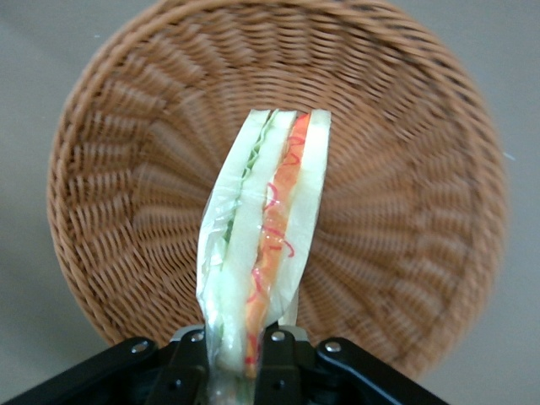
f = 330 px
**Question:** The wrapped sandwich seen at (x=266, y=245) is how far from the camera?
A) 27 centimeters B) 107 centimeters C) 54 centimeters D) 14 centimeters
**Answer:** D

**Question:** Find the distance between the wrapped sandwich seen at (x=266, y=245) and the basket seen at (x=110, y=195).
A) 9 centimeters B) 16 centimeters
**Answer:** B

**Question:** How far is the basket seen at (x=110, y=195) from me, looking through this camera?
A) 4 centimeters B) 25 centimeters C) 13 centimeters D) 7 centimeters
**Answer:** B

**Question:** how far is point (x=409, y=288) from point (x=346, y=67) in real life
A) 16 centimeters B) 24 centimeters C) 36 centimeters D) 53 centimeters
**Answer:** A

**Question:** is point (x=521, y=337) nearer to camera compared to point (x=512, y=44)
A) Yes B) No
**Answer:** B

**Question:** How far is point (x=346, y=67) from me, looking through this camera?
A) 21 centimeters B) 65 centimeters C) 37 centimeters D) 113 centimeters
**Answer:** A

